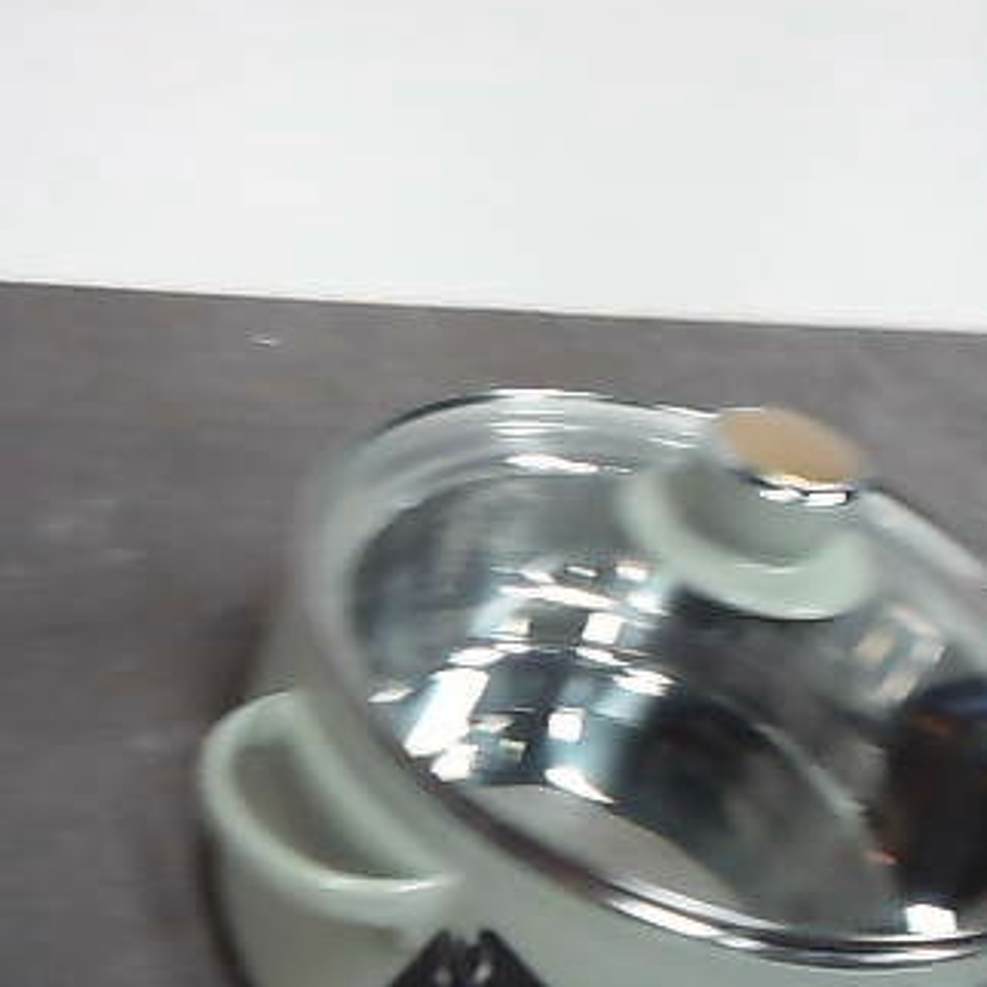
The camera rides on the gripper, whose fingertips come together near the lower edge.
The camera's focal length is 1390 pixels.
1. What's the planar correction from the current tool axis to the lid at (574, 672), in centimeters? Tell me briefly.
You'd move 3.9 cm right and 9.2 cm down.
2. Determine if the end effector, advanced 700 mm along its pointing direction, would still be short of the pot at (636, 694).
no
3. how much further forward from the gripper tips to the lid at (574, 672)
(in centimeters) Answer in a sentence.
To be level with the lid at (574, 672), the gripper must still advance 35.0 cm.
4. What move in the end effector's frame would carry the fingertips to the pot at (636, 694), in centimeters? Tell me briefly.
Move 6.1 cm right, 10.1 cm down and 35.0 cm forward.
